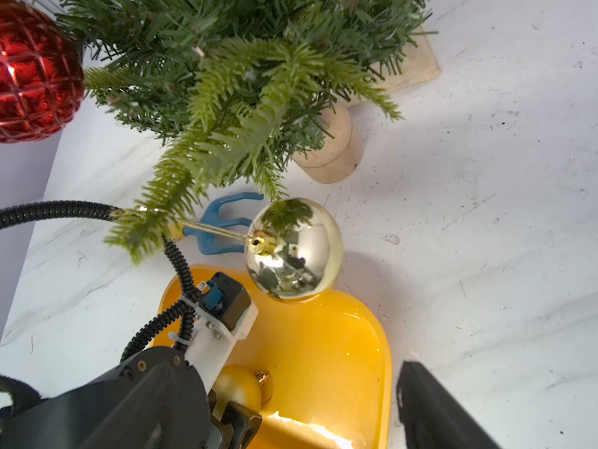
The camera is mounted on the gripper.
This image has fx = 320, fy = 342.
How much left-right adjustment before the fingers are lined up with the shiny gold bauble seen at 293,251 in inches?
0.2 in right
